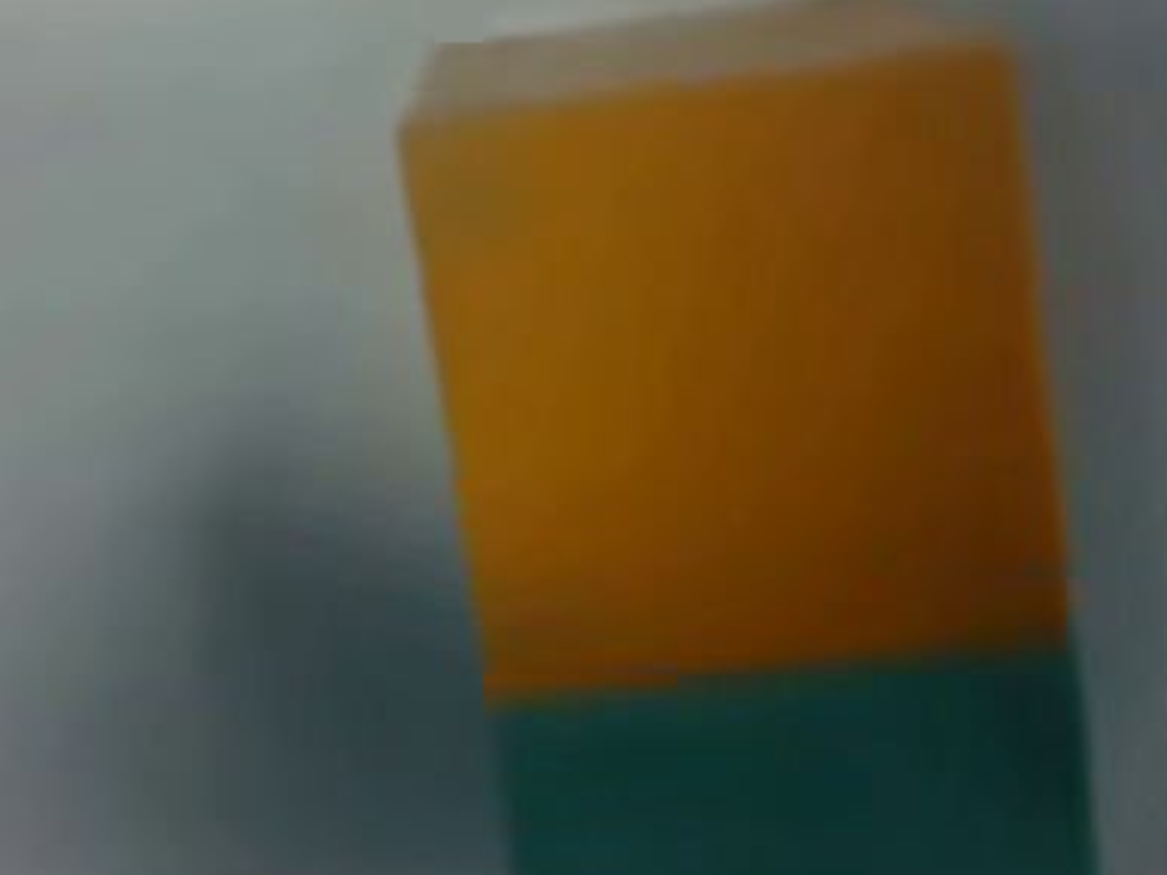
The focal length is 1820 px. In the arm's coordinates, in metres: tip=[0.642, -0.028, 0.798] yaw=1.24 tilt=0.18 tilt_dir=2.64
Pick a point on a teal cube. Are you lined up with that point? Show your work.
Teal cube: pixel (803, 830)
Where the gripper would land: (548, 718)
Offset right in the picture ≈ 0.015 m
Offset up in the picture ≈ -0.004 m
Picture right, in the arm's axes = (cos(yaw), sin(yaw)) = (cos(1.24), sin(1.24)) = (0.325, 0.946)
Picture up, in the arm's axes = (-sin(yaw), cos(yaw)) = (-0.946, 0.325)
Move = offset right * picture right + offset up * picture up = 0.015 * (0.325, 0.946) + (-0.004) * (-0.946, 0.325) = (0.009, 0.013) m
Goal = tip + move = (0.642, -0.028) + (0.009, 0.013) = (0.651, -0.015) m
Distance to move = sqrt(0.009^2 + 0.013^2) = 0.016 m
Lined up (within 0.02 m)? 0.016 < 0.02, so yes
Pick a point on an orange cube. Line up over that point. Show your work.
Orange cube: pixel (743, 360)
Where the gripper would land: (548, 718)
Offset right in the picture ≈ 0.011 m
Offset up in the picture ≈ 0.025 m
Picture right, in the arm's axes = (cos(yaw), sin(yaw)) = (cos(1.24), sin(1.24)) = (0.325, 0.946)
Picture up, in the arm's axes = (-sin(yaw), cos(yaw)) = (-0.946, 0.325)
Move = offset right * picture right + offset up * picture up = 0.011 * (0.325, 0.946) + 0.025 * (-0.946, 0.325) = (-0.020, 0.019) m
Goal = tip + move = (0.642, -0.028) + (-0.020, 0.019) = (0.622, -0.009) m
Distance to move = sqrt((-0.020)^2 + 0.019^2) = 0.028 m
Lined up before the move (within 0.02 m)? 0.028 >= 0.02, so no
